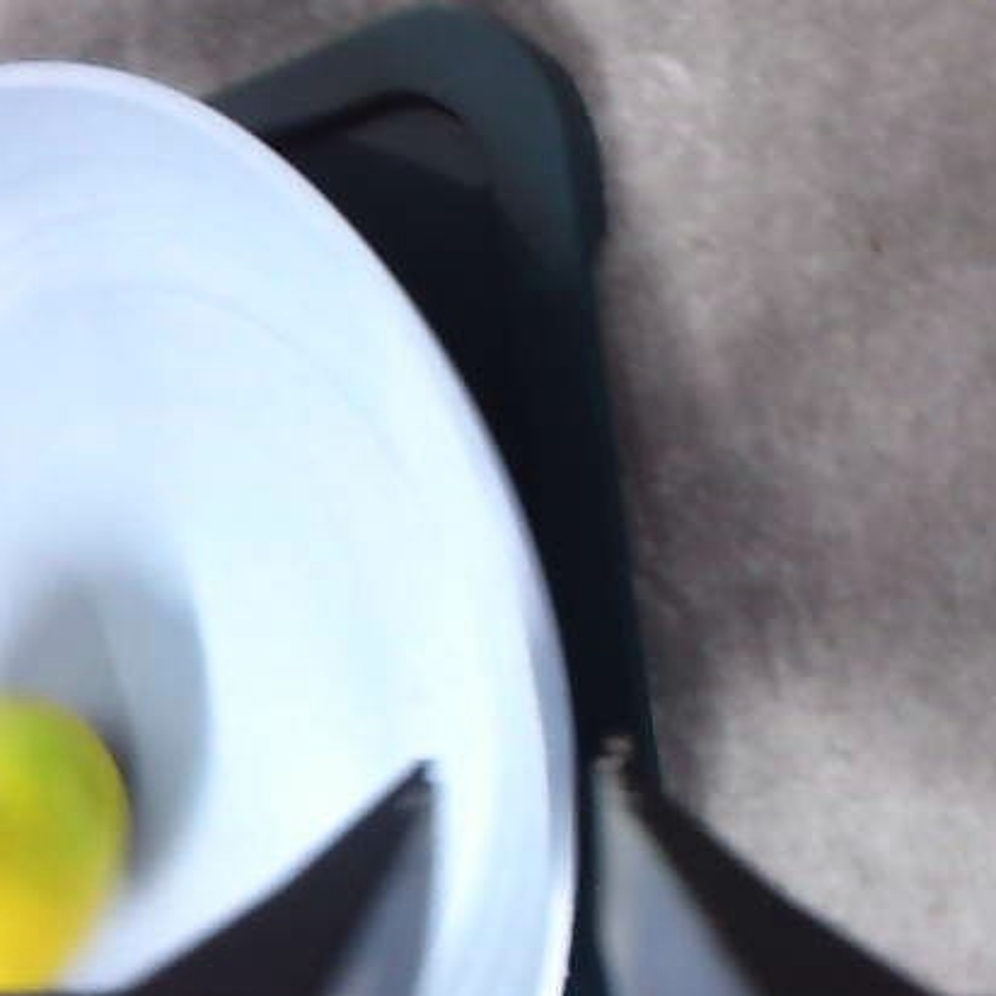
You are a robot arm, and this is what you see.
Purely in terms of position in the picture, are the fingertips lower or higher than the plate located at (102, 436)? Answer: lower
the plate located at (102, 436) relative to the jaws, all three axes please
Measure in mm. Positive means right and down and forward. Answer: -78, -23, +93
